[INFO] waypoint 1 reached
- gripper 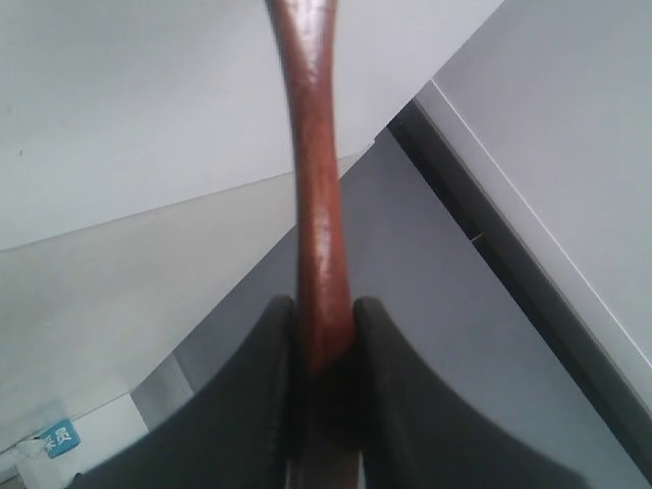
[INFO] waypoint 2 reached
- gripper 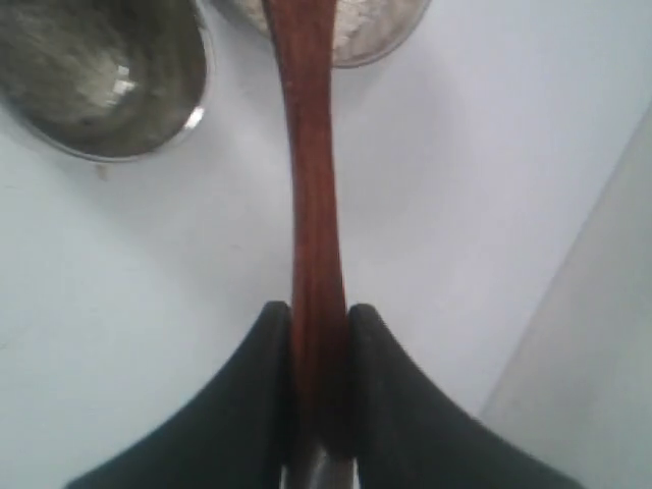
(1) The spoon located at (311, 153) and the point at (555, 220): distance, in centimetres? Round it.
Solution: 45 cm
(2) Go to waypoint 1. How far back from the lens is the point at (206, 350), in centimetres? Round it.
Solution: 173 cm
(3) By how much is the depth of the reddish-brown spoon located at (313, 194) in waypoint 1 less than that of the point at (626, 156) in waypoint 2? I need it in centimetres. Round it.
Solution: 46 cm
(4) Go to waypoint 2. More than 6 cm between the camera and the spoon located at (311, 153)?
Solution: Yep
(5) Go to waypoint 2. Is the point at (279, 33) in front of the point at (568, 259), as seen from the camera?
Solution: Yep
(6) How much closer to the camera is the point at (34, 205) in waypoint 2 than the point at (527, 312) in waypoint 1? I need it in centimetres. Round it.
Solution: 90 cm
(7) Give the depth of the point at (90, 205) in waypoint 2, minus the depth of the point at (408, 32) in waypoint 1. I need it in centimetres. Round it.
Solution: -26 cm
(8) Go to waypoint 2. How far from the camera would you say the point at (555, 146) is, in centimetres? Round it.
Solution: 47 cm
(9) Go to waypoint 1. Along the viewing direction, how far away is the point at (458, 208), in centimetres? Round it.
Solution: 115 cm
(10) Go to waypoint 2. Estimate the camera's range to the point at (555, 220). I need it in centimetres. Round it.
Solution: 49 cm
